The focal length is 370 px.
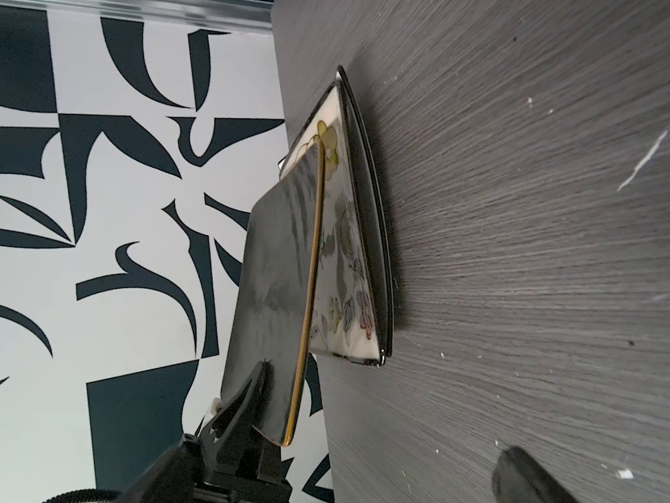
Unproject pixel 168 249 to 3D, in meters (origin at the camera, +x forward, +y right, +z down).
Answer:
(0.530, -0.233, -0.002)

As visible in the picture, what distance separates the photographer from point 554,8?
0.156m

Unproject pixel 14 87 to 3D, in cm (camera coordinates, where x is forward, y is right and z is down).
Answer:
(47.9, -40.2, -19.3)

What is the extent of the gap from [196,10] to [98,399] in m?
0.518

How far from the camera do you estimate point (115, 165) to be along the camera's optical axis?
513 millimetres

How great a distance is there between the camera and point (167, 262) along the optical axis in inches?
20.78

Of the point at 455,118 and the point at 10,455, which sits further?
the point at 10,455

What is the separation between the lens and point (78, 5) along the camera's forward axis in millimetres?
504

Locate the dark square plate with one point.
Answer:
[276, 285]

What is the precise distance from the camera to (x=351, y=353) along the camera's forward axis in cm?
31.8

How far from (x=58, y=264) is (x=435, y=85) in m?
0.495

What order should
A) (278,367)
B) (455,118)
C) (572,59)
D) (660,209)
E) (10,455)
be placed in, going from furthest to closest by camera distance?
(10,455) > (278,367) > (455,118) > (572,59) > (660,209)

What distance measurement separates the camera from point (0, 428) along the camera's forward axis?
44.6cm

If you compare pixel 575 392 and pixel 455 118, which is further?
pixel 455 118

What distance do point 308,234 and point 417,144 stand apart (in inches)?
3.96

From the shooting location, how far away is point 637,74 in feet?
0.426

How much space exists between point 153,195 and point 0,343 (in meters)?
0.240

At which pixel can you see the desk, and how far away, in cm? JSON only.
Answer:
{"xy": [643, 262], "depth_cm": 13.4}

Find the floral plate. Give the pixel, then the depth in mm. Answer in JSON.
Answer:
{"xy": [343, 273], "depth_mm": 339}

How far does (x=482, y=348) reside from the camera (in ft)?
0.710
